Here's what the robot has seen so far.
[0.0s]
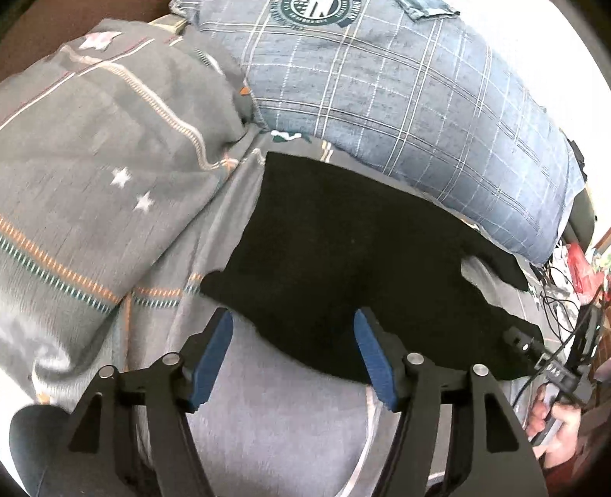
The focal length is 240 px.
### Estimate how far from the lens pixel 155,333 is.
137 millimetres.

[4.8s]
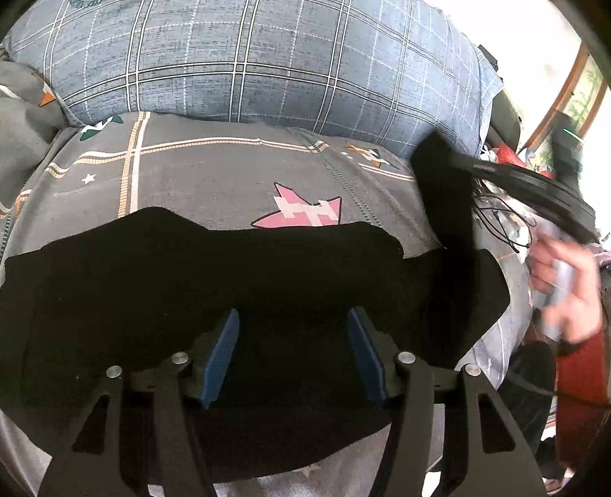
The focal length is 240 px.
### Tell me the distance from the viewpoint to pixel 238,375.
106 millimetres.

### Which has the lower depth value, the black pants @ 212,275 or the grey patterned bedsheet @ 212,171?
The black pants.

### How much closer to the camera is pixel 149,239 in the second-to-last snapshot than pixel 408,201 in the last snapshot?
162 millimetres.

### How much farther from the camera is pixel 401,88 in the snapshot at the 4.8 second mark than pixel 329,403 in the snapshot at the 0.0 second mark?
234 millimetres.

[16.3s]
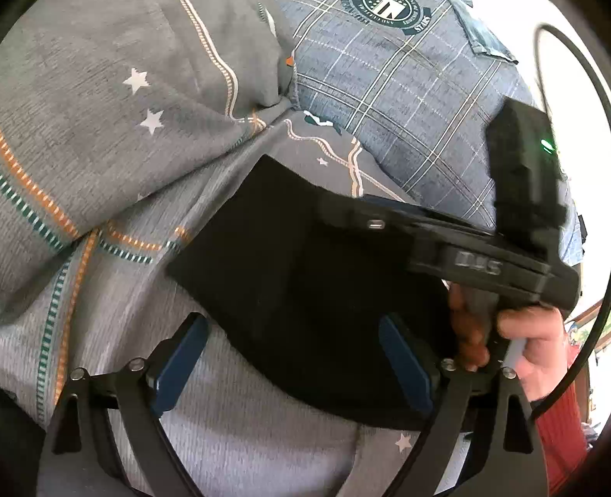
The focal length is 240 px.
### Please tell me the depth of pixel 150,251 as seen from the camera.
111 millimetres.

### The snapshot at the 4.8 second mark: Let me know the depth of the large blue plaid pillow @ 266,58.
266 millimetres.

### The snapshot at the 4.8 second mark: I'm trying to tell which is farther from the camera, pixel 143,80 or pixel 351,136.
Pixel 351,136.

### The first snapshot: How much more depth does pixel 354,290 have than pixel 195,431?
90 millimetres.

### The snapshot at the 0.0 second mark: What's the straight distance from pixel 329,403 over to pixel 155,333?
135 millimetres.

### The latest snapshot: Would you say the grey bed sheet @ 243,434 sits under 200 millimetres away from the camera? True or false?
True.

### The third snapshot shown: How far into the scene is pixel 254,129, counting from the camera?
212 millimetres.

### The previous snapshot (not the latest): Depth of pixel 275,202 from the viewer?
210 millimetres.

